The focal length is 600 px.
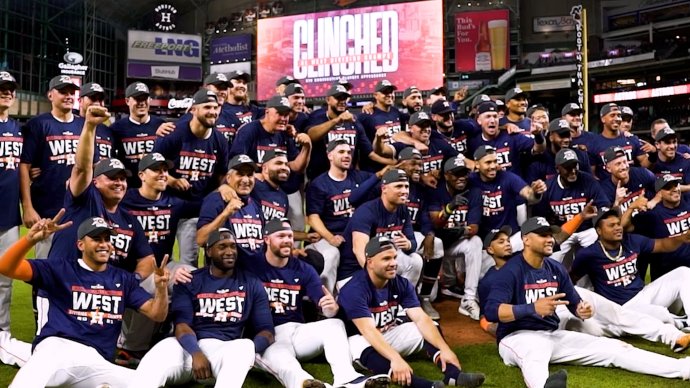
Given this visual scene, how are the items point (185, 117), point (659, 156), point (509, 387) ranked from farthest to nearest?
point (659, 156), point (185, 117), point (509, 387)

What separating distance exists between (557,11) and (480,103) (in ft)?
116

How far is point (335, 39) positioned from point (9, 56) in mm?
21949

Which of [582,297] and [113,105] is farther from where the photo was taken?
[113,105]

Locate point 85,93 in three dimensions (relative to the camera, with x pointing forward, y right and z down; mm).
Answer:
(5569, -2364, -916)

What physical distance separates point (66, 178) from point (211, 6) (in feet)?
139

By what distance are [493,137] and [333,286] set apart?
3237 mm

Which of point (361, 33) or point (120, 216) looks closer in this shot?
point (120, 216)

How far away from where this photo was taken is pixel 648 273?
9.60 metres

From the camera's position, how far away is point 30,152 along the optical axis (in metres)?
5.47

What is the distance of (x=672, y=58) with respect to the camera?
37.3 meters

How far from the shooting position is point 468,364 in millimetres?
5105

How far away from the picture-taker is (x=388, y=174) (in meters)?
6.02

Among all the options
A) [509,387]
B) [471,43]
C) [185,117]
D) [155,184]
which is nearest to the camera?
[509,387]

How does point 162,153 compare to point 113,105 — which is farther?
point 113,105

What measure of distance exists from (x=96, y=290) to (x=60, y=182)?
5.92 feet

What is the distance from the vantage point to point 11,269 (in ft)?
12.8

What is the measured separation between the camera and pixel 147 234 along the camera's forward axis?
17.8ft

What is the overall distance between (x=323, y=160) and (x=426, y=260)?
1.79m

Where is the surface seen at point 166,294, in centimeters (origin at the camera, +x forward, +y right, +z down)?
(416, -122, 69)

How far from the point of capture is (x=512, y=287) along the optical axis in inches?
191

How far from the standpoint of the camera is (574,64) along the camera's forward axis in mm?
37257

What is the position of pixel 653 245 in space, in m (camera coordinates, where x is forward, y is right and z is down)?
(6.23, 3.24, 0.54)
